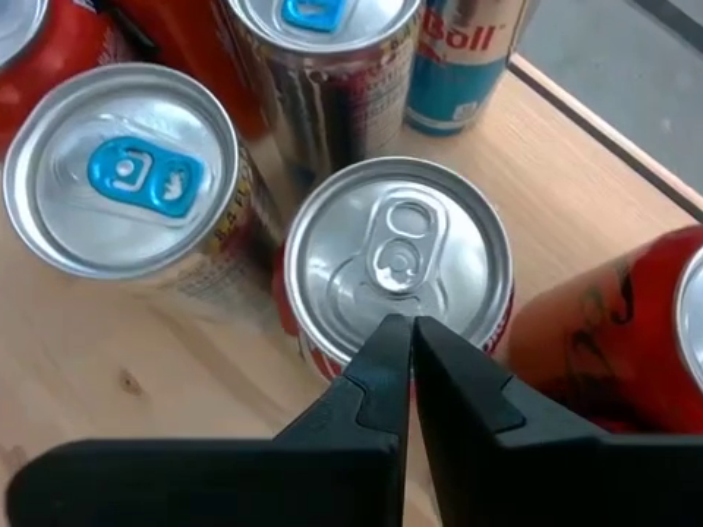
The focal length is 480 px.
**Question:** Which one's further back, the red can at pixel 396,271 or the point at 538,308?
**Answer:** the point at 538,308

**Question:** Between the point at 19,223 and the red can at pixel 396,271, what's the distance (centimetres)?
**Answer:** around 8.4 cm

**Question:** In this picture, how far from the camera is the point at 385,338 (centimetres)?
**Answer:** around 9.0 cm

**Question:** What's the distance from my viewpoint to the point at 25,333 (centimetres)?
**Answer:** around 28.2 cm

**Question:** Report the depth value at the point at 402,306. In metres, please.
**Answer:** around 0.113 m

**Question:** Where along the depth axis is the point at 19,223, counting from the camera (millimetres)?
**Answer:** around 106 mm

